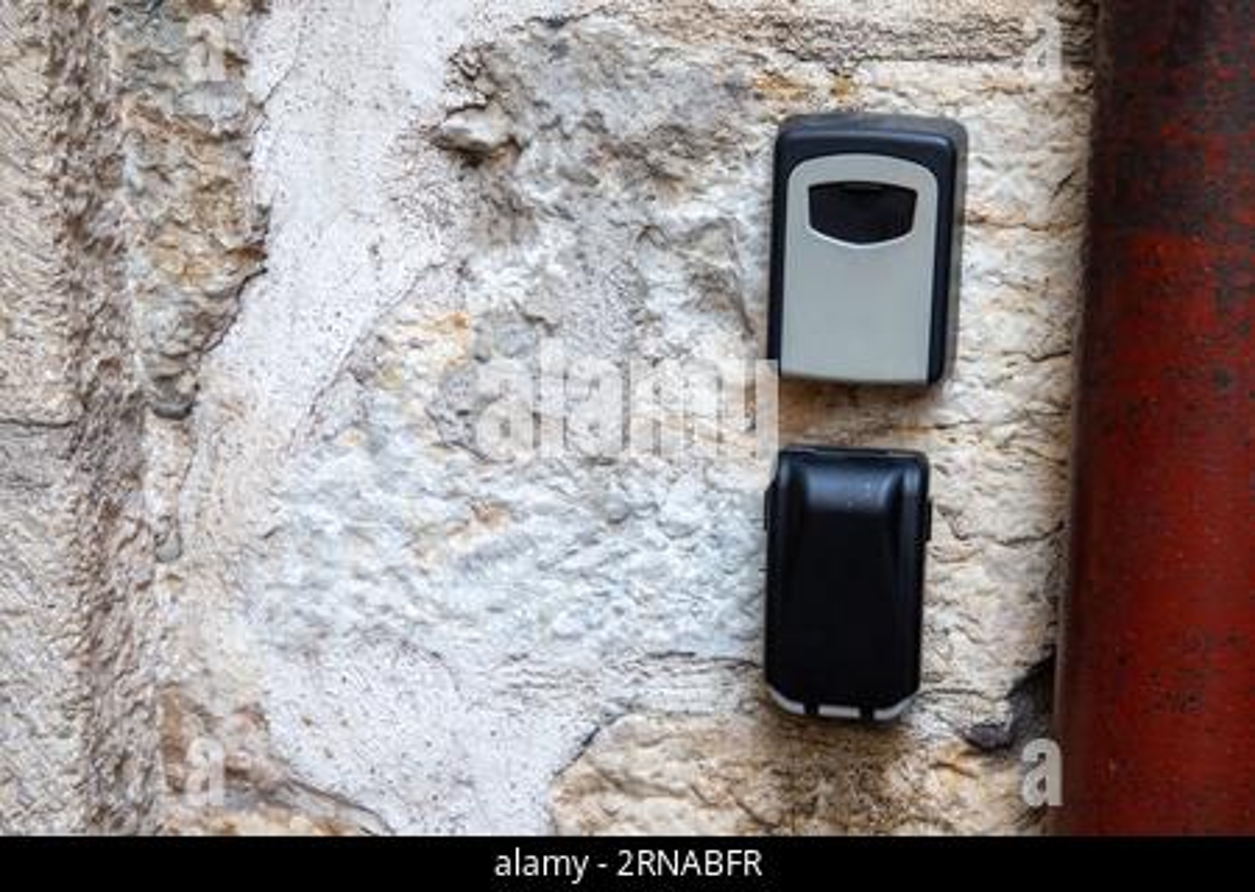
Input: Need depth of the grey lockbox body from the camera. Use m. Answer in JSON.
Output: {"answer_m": 1.14}
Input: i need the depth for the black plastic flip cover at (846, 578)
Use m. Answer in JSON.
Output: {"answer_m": 1.18}
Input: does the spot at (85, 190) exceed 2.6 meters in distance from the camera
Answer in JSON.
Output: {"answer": false}
